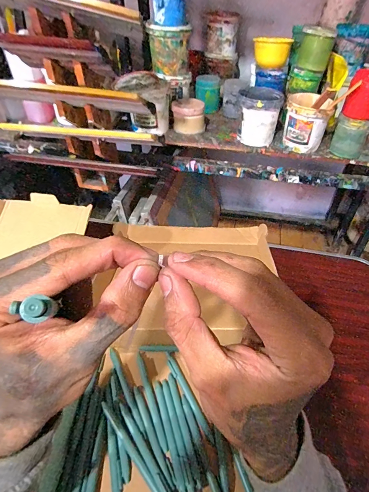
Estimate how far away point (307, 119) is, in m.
0.783
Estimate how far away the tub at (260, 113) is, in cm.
85.0
